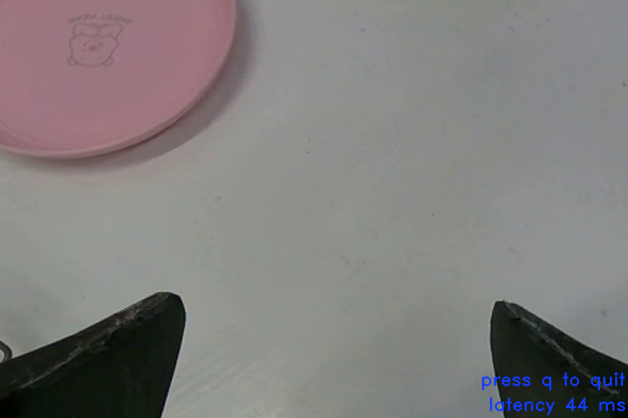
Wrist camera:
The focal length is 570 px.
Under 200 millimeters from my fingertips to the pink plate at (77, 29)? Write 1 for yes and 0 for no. 0
